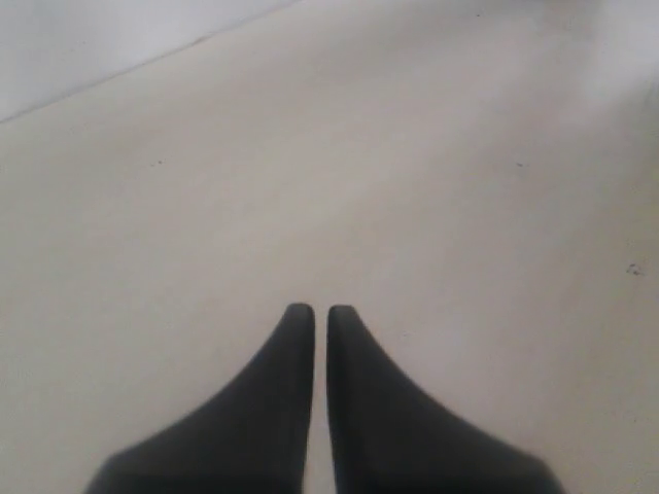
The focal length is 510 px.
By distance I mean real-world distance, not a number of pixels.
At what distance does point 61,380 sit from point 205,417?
0.282 m

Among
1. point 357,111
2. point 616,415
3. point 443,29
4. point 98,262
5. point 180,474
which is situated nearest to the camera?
point 180,474

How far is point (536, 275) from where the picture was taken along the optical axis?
0.365 meters

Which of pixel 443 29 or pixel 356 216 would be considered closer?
pixel 356 216

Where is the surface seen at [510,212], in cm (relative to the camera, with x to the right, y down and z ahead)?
(14.5, -0.9, 40.4)

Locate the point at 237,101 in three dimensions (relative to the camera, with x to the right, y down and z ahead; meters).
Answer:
(-0.085, -0.116, 0.480)

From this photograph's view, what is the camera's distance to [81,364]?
1.017ft

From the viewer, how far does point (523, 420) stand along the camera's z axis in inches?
11.66

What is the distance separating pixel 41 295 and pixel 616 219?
1.390 ft

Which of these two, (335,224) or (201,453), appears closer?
(201,453)

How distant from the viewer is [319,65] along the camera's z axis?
53.1 centimetres

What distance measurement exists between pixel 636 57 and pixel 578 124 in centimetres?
15.8

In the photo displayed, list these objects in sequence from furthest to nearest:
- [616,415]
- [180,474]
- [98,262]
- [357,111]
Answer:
[357,111], [98,262], [616,415], [180,474]

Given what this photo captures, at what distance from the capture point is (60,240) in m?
0.369

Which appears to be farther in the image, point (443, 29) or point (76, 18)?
point (443, 29)

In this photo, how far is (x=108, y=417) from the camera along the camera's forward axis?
29.1cm

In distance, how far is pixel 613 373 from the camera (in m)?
0.317

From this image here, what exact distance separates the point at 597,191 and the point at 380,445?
424 mm

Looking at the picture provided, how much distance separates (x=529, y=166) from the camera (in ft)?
1.446

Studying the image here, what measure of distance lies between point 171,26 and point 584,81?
0.417 m

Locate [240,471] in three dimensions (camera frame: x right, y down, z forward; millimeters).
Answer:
(-9, 25, 52)

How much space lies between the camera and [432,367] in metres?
0.317

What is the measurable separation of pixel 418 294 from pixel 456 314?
0.028 m
